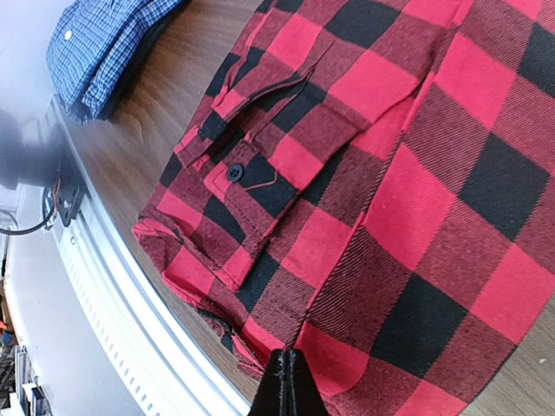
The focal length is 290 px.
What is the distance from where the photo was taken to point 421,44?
0.139 m

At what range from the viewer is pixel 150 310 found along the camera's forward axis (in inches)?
9.11

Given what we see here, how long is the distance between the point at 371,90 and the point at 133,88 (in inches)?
10.12

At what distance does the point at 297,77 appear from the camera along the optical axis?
17.3 cm

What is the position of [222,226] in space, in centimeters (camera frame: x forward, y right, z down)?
(19.4, -4.0, 1.4)

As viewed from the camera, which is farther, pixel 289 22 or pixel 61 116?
pixel 61 116

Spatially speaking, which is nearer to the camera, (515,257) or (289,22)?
(515,257)

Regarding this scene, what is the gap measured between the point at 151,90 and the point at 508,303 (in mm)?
328

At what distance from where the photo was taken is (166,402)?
0.215 m

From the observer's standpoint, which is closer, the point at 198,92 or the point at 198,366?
the point at 198,366

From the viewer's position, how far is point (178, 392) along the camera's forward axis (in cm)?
21.0

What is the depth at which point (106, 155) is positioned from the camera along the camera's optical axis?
0.948 ft

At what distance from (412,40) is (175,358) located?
0.946 ft

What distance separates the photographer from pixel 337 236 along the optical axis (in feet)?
0.521

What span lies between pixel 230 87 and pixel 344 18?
95 mm

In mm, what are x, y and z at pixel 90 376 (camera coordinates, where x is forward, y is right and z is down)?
(277, -245, 218)

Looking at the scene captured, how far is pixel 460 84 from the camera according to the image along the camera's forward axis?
12.0 centimetres
